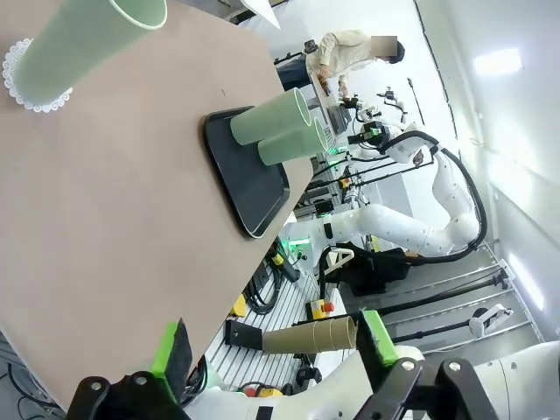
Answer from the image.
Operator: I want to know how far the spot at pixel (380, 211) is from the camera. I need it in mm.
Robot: Approximately 1042 millimetres.
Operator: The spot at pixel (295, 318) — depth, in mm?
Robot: Approximately 1085 millimetres.
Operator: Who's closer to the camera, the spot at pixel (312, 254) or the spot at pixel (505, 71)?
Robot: The spot at pixel (312, 254).
